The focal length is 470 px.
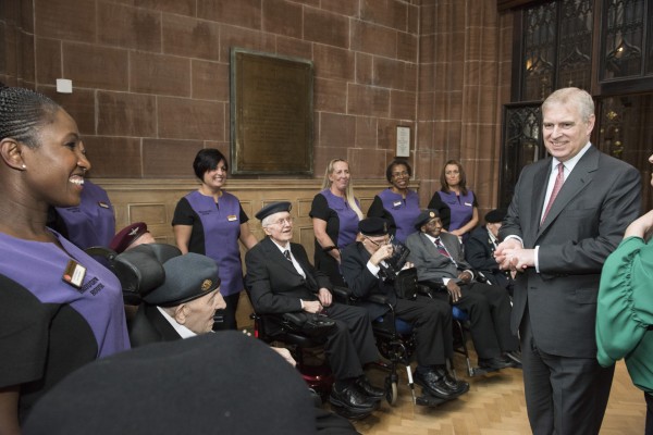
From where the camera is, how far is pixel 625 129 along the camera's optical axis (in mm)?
8773

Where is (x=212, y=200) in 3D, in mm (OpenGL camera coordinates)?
(-894, 133, -3672)

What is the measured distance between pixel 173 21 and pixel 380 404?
3.76m

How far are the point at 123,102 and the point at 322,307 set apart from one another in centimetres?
254

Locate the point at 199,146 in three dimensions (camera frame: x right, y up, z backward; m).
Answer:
(-1.24, 0.70, -4.58)

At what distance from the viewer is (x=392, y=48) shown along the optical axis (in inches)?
238

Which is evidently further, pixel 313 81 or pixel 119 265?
pixel 313 81

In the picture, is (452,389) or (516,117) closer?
(452,389)

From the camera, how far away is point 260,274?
3211 millimetres

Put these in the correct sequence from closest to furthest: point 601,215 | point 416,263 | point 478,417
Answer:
point 601,215 < point 478,417 < point 416,263

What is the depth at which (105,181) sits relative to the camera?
3.96 meters

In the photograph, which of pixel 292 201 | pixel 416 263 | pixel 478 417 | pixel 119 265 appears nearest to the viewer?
pixel 119 265

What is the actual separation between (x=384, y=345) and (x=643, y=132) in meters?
7.77

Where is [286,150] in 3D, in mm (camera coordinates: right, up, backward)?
(-438, 738, -5148)

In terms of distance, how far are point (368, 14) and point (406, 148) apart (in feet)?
5.76

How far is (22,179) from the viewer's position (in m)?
0.96

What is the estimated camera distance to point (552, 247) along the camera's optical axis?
191 cm

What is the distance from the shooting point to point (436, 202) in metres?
5.08

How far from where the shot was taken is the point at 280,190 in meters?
5.01

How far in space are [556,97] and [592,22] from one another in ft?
13.2

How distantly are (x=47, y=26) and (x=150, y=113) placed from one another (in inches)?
39.6

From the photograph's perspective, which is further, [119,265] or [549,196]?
[549,196]

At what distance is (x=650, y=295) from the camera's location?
4.73ft
